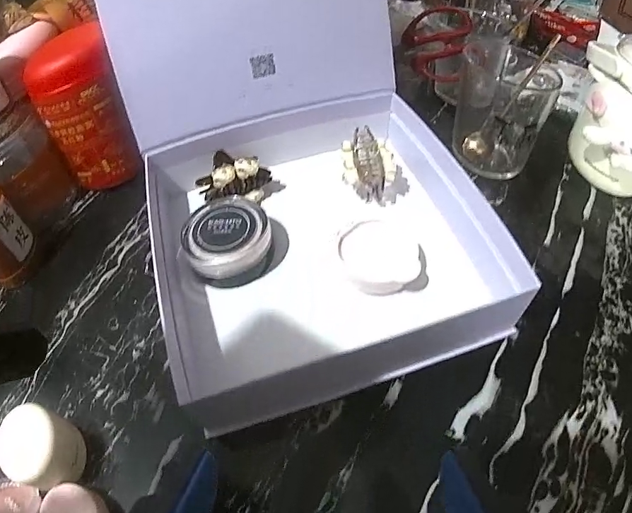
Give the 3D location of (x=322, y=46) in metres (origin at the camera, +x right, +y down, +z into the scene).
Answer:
(0.005, -0.177, 0.334)

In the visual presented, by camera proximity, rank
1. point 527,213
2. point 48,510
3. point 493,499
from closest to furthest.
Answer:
point 493,499
point 48,510
point 527,213

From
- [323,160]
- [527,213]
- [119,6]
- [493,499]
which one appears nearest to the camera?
[493,499]

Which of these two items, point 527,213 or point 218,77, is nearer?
point 218,77

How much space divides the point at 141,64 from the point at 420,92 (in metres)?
0.311

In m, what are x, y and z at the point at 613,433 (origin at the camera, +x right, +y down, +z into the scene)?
(0.213, 0.115, 0.235)

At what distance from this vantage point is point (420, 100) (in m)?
0.469

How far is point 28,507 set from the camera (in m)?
0.201

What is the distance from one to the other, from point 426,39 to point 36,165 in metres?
0.385

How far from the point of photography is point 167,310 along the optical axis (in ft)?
0.838

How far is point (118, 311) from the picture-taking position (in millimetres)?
319

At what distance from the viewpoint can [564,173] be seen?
15.56 inches

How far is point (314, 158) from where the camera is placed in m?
0.403

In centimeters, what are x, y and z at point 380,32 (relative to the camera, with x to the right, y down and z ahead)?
(5.3, -19.8, 33.9)

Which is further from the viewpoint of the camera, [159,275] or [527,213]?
[527,213]

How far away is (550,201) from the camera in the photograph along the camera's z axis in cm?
37.0

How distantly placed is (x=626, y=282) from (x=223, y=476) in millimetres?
361

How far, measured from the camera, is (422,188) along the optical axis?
1.219 feet

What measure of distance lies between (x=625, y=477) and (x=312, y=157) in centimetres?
37.4

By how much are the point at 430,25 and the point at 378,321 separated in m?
0.299

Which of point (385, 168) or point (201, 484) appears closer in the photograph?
point (201, 484)

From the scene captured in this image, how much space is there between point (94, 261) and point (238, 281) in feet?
0.481

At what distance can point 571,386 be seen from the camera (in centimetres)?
26.0
